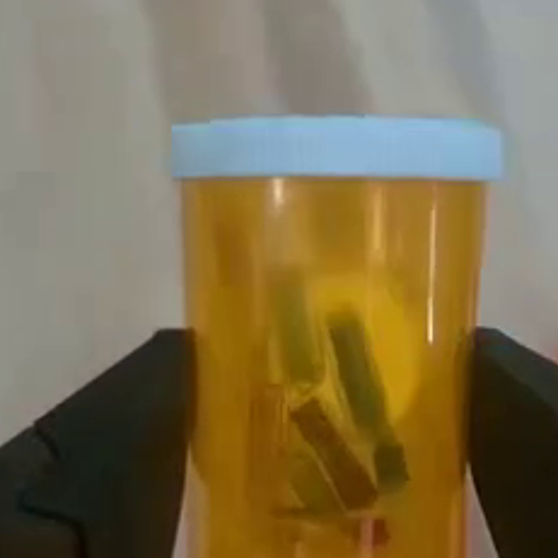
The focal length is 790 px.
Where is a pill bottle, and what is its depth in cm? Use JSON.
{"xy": [334, 365], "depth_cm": 8.8}
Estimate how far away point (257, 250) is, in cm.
9.0
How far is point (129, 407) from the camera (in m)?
0.079
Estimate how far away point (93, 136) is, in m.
0.280
